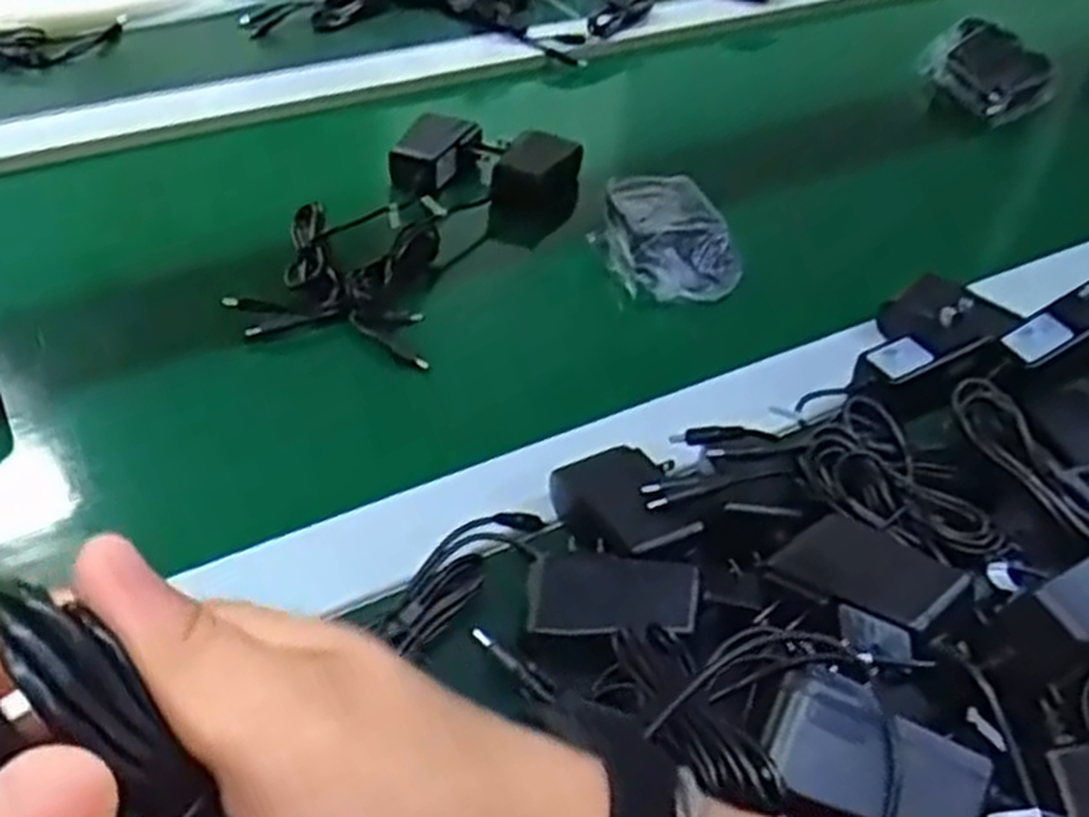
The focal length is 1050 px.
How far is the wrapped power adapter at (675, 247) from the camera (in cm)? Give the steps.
Edge pixels: (588, 238), (733, 238)
Real size: about 9.3 cm
Size in the image = 733 - 588 = 145 px
Depth = focal length * real size / size in the image = 1050 * 9.3 / 145 = 67.3 cm
